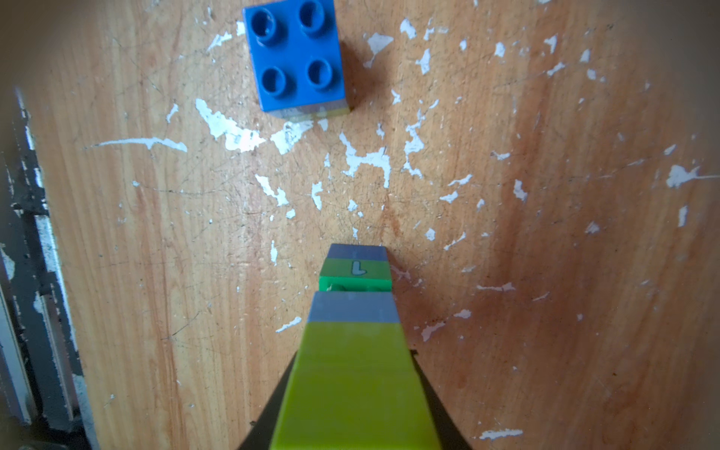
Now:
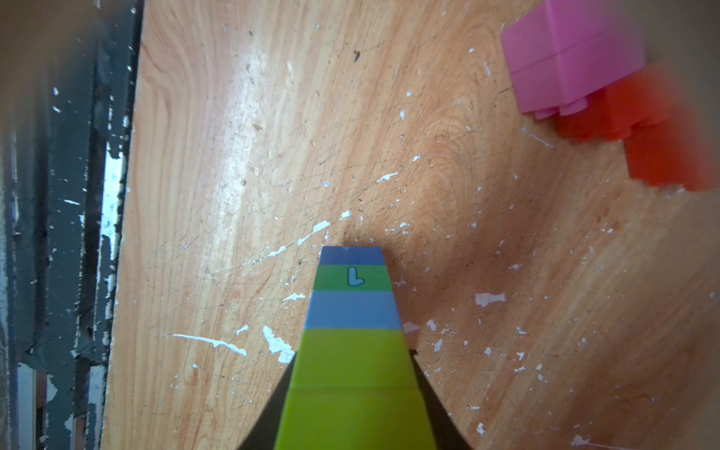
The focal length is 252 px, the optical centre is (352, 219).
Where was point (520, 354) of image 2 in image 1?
[552, 43]
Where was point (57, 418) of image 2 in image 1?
[25, 300]
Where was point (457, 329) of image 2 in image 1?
[447, 24]
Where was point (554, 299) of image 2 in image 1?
out of view
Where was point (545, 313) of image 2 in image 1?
out of view
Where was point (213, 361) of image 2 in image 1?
[155, 173]
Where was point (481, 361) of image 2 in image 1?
[495, 72]
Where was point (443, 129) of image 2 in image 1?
out of view
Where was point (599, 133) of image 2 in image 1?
out of view
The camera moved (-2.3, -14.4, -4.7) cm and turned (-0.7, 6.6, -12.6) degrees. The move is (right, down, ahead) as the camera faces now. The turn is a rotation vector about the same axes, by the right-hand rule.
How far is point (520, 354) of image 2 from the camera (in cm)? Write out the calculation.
Match in image 1: (552, 43)
Lens distortion: small, but non-square pixels can throw off triangulation
Estimated depth ≈ 17.3 cm
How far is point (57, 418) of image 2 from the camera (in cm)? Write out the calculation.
Match in image 1: (25, 300)
Lens distortion: small, but non-square pixels can throw off triangulation
Estimated depth ≈ 19.1 cm
